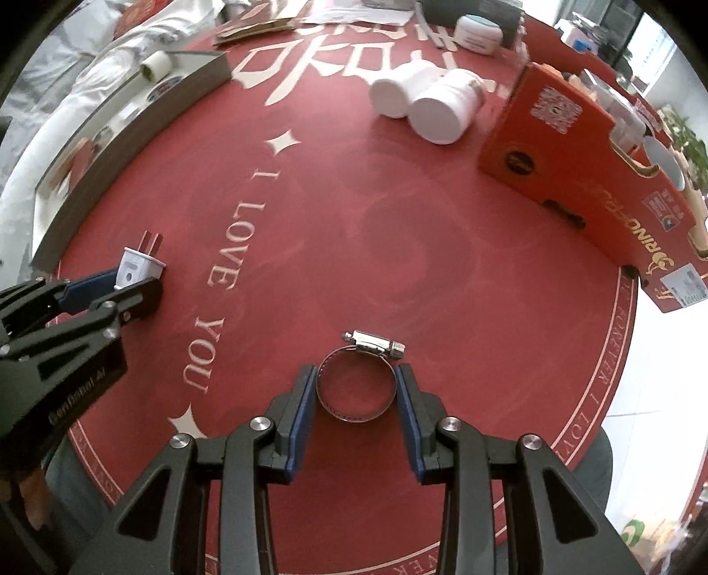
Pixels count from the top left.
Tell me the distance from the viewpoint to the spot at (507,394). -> 12.3 cm.
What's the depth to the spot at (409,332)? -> 13.2 cm.
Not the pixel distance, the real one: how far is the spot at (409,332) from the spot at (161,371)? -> 14.2 cm.
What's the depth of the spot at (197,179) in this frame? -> 15.7 cm.
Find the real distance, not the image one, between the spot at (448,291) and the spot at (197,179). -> 18.3 cm.
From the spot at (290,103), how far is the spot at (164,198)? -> 12.4 cm.
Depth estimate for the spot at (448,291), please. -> 13.7 cm.
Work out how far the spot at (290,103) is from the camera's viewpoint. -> 17.5 cm.
